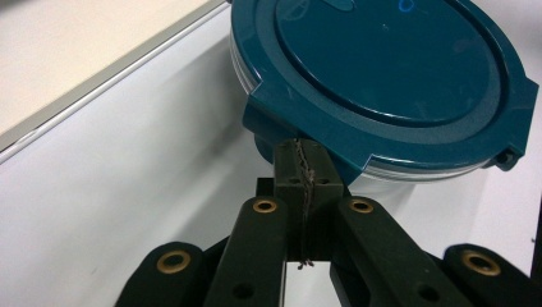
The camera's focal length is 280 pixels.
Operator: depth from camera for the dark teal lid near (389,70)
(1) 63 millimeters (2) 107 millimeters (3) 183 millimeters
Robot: 2
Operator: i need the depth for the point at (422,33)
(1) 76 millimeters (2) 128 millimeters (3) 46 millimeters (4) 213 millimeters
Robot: 2
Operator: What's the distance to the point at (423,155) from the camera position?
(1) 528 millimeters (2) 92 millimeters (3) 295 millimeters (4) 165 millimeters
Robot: 2
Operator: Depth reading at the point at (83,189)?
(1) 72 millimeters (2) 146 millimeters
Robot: 2
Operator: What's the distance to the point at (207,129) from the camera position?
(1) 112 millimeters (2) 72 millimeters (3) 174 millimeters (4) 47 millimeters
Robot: 3
